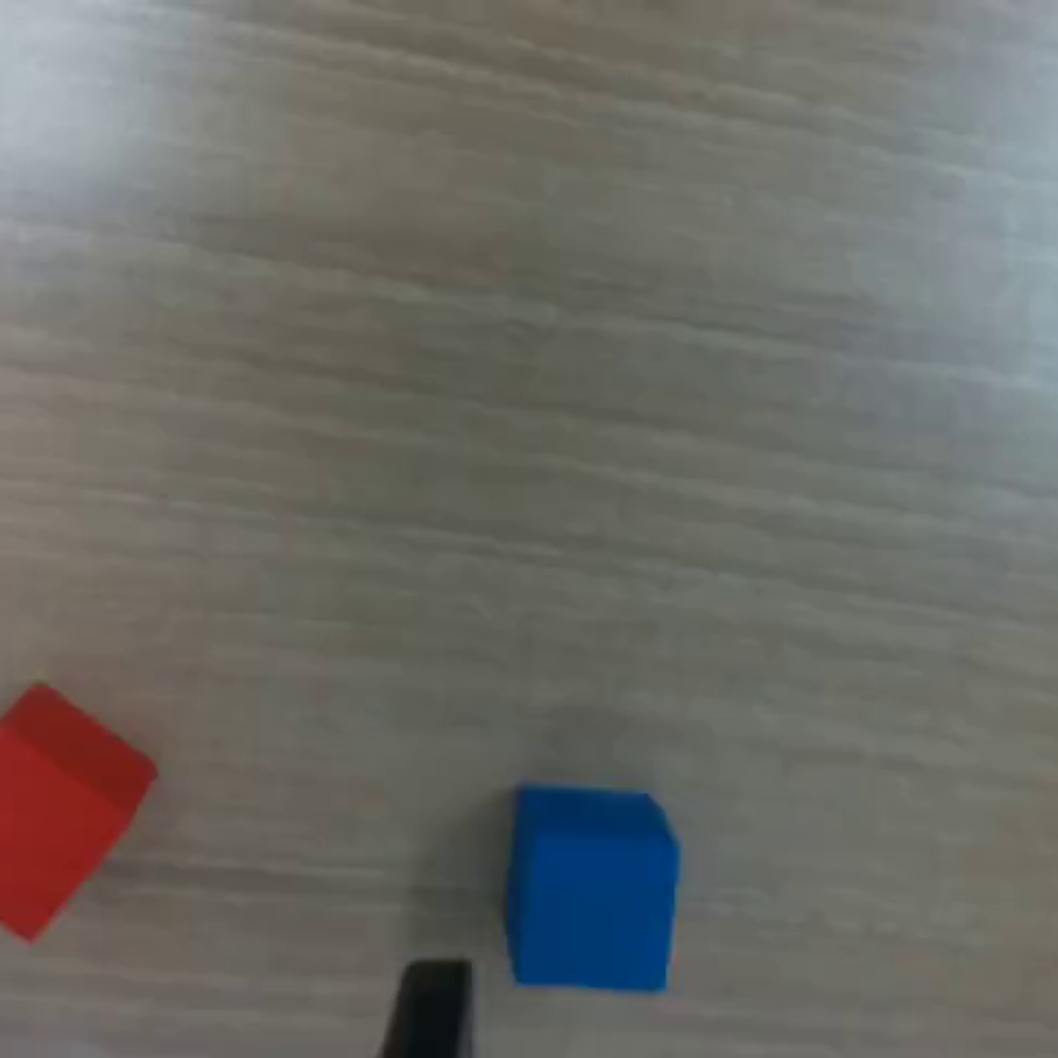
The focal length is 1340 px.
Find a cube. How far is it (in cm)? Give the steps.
Position in the image: (594, 860)
Edges: (585, 986), (599, 790)
Size in pixels = √((599 - 585)² + (986 - 790)²) = 196 px
True size ≈ 3.3 cm
Distance from the camera = focal length · true size / size in pixels = 1340 · 3.3 / 196 = 22.6 cm
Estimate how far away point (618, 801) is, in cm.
24.0
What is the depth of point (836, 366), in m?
0.24
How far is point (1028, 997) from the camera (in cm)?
26.1
